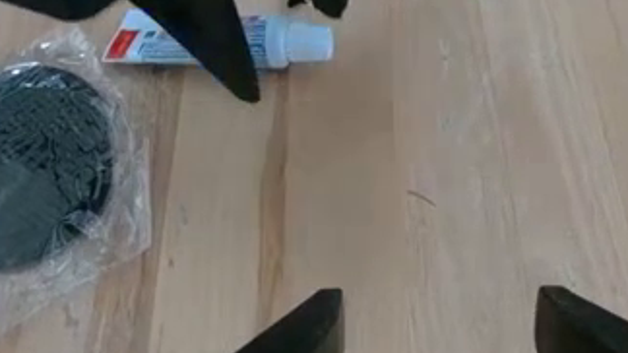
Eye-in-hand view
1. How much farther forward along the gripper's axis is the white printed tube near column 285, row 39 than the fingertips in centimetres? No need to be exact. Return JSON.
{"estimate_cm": 19}
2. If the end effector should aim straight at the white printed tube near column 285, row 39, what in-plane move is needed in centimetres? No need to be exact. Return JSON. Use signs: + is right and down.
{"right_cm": -5, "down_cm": -3}
